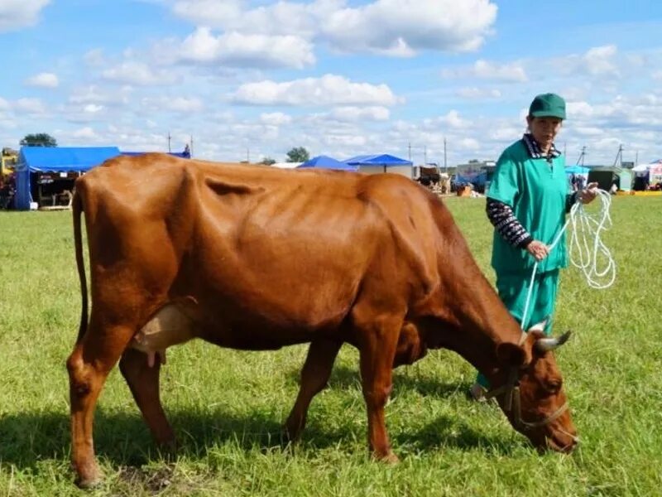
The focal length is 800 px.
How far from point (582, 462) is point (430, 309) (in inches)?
52.6

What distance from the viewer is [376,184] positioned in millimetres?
5220

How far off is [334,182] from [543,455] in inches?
87.2

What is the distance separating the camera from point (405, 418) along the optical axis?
6017 millimetres

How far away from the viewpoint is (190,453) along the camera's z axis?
5159 millimetres

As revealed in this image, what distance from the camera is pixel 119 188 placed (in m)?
4.65

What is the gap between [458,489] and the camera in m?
4.62

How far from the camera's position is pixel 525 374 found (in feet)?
17.5

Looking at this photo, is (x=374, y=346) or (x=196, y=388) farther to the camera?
(x=196, y=388)

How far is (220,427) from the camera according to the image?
568cm

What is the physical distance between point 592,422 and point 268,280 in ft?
8.50

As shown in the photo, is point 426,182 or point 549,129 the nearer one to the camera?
point 549,129

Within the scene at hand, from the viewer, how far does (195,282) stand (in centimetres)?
473

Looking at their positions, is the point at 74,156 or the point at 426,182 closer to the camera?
the point at 74,156

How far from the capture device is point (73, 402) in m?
4.74

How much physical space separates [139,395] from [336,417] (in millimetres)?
1541

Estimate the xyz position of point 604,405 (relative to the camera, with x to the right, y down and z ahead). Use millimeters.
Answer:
(2101, 1205, 6145)

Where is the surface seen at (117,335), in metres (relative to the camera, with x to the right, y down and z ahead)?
(-1.27, 0.52, 4.70)

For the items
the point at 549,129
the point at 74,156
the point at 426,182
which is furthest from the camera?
the point at 426,182

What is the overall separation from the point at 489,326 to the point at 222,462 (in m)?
1.95

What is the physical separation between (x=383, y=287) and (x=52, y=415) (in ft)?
8.88

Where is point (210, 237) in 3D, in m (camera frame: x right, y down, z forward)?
(-0.71, -0.07, 4.68)

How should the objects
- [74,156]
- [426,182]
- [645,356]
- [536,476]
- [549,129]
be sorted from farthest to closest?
[426,182]
[74,156]
[645,356]
[549,129]
[536,476]
